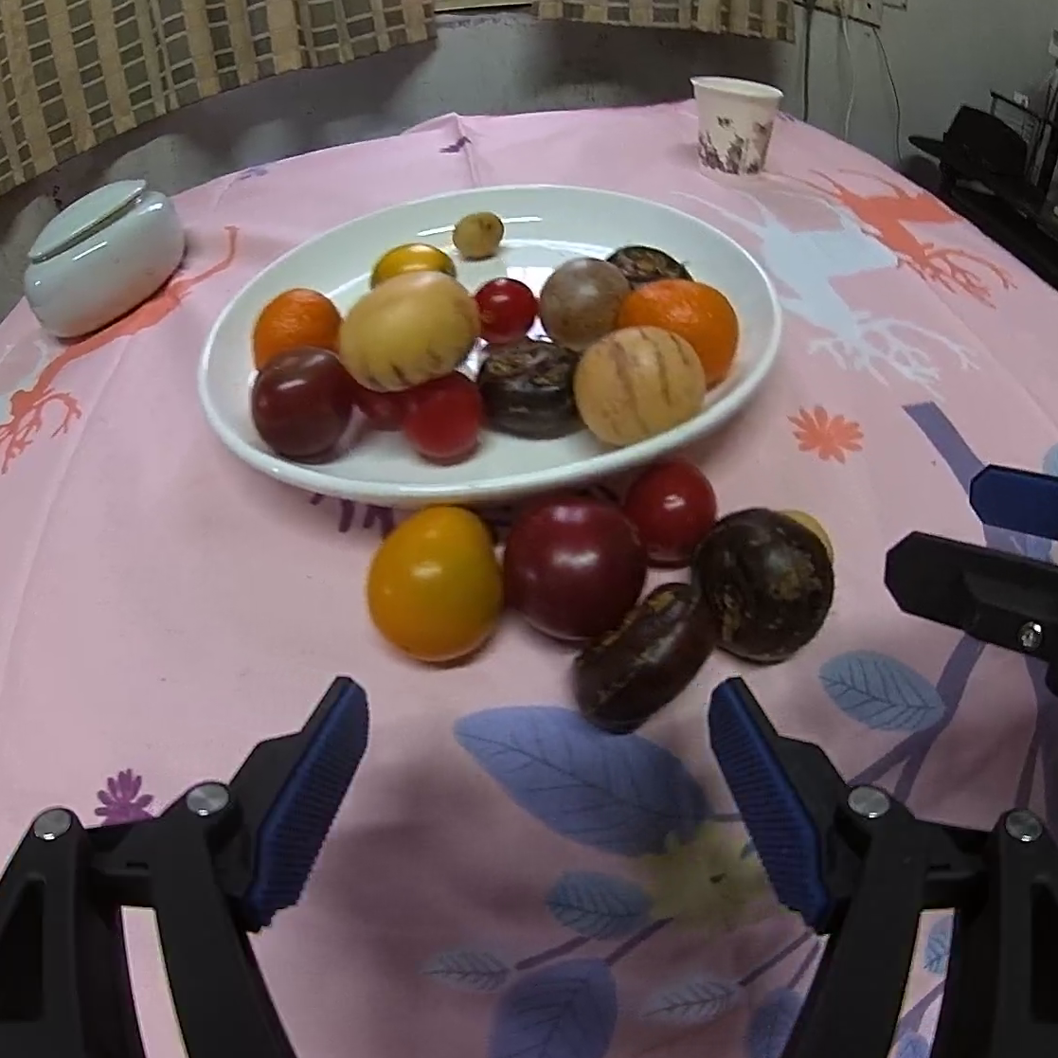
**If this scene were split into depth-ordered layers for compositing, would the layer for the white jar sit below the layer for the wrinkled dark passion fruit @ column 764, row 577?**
Yes.

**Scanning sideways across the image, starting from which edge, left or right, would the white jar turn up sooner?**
Left.

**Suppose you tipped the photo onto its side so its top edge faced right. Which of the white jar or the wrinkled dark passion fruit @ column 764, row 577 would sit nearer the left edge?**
The wrinkled dark passion fruit.

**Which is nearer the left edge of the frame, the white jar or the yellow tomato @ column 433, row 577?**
The white jar.

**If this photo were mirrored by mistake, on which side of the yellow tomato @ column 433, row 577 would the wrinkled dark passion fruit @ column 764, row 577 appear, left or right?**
Left.

